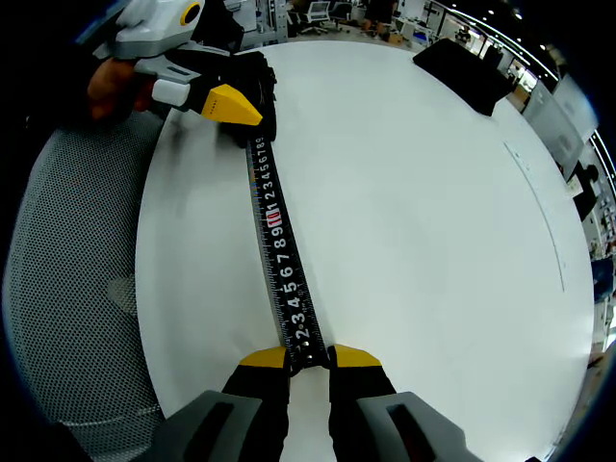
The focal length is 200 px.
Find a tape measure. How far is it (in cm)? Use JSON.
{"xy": [287, 286], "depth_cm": 11.9}
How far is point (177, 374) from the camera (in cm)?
11.6
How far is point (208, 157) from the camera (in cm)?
17.9
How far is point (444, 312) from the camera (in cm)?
13.3
